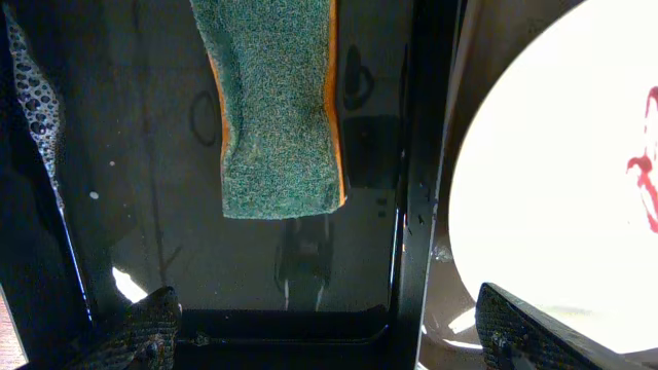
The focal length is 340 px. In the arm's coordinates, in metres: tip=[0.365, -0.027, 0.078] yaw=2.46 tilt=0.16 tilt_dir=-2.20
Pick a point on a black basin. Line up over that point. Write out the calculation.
Black basin: pixel (135, 163)
Going straight down, the gripper lands at: (329, 205)
Gap right in the picture ~ -0.097 m
Gap up in the picture ~ 0.022 m
Picture right, in the arm's axes = (cos(yaw), sin(yaw)) = (cos(2.46), sin(2.46)) = (-0.777, 0.630)
Picture up, in the arm's axes = (-sin(yaw), cos(yaw)) = (-0.630, -0.777)
Move = gap right * picture right + gap up * picture up = -0.097 * (-0.777, 0.630) + 0.022 * (-0.630, -0.777) = (0.062, -0.078) m
Target = tip + move = (0.365, -0.027) + (0.062, -0.078) = (0.427, -0.105) m
Distance to move = sqrt(0.062**2 + (-0.078)**2) = 0.100 m
Lined up to begin with (within 0.02 m)? 0.100 >= 0.02, so no
